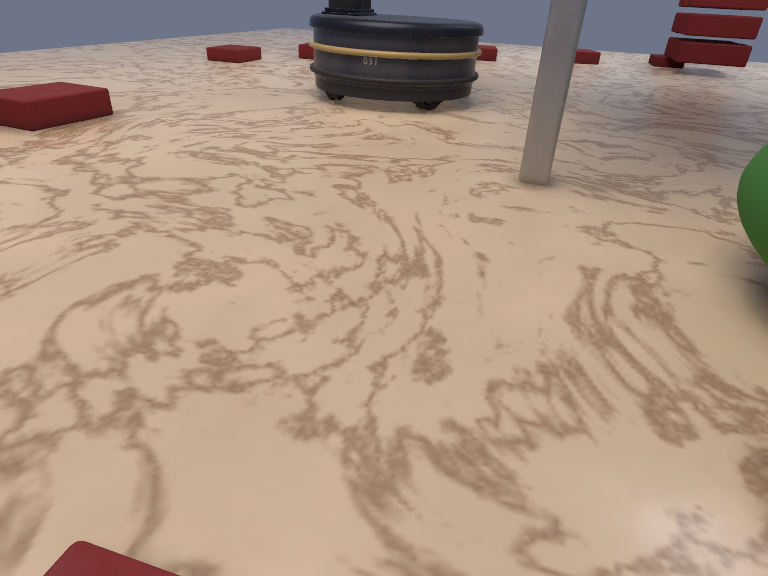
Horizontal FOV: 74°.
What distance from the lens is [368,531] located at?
1.149ft

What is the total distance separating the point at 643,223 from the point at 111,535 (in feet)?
2.860

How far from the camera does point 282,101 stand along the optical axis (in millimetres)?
1677

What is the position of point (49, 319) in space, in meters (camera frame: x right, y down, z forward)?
(-0.362, 0.034, 0.549)

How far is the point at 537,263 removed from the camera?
2.370 ft

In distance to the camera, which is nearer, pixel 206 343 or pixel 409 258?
pixel 206 343

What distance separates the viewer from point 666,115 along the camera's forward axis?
178.0cm

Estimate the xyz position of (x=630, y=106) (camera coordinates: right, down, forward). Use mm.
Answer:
(925, -681, 1908)

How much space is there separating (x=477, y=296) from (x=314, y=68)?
1.320 meters

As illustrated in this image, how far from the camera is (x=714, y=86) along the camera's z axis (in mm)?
2537

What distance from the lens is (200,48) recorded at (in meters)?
2.957

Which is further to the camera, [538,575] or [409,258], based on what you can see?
[409,258]

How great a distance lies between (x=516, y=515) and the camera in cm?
36.6

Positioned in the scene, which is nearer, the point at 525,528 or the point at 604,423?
the point at 525,528

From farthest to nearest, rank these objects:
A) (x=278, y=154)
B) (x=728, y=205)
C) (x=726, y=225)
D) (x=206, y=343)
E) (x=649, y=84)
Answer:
1. (x=649, y=84)
2. (x=278, y=154)
3. (x=728, y=205)
4. (x=726, y=225)
5. (x=206, y=343)

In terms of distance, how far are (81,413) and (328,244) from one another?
39.7cm

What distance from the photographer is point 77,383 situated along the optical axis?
0.465 metres

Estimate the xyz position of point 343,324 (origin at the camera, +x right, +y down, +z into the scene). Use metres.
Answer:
(-0.045, 0.041, 0.567)

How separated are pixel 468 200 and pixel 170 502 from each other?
0.722 meters

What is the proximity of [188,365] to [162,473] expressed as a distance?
13.0 cm

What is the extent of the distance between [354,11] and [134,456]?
64.31 inches

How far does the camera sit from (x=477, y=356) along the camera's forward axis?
52.8 centimetres

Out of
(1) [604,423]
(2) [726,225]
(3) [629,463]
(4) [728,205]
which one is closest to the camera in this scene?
(3) [629,463]
